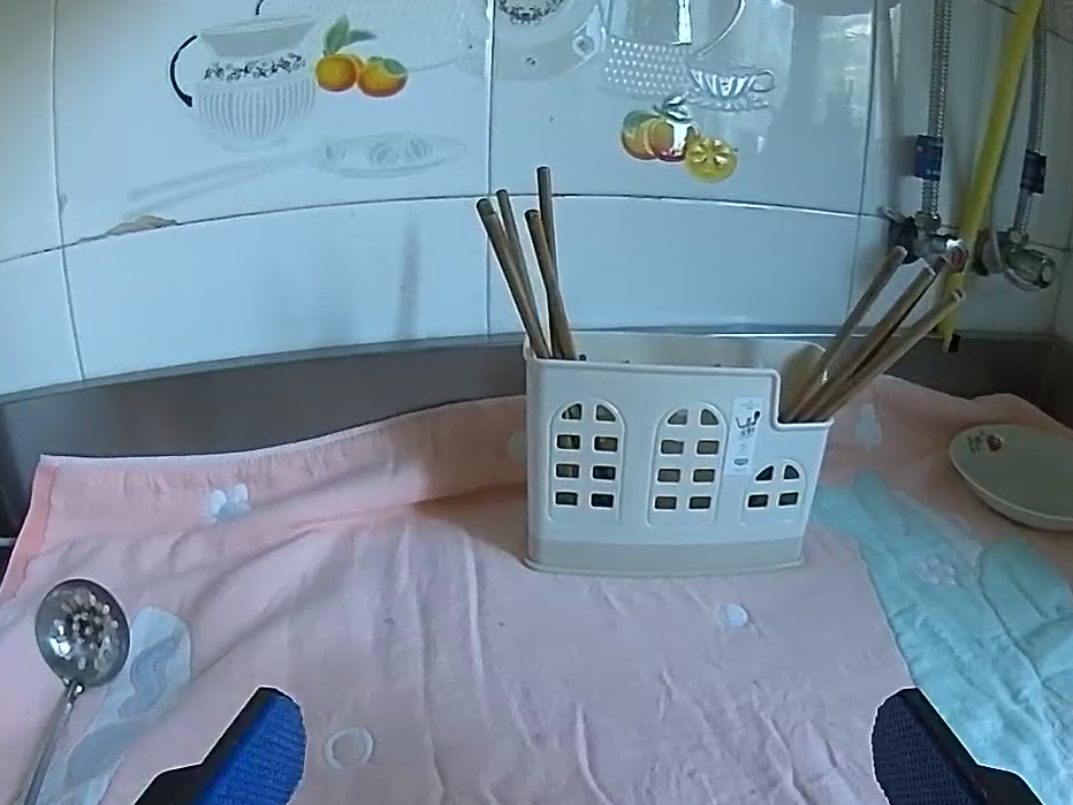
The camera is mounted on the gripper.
Which way the white utensil holder at (668, 465) moves to reach the small white dish at (1044, 481), left or right in the image: right.
In this shot, the vertical image direction of the wooden chopstick at (508, 248) with respect to the white utensil holder at (668, 465) is up.
Sliding the wooden chopstick at (508, 248) over to the small white dish at (1044, 481) would move it in the image in this vertical direction: down.
The small white dish at (1044, 481), when compared with the wooden chopstick at (508, 248) in the photo, sits on the right.
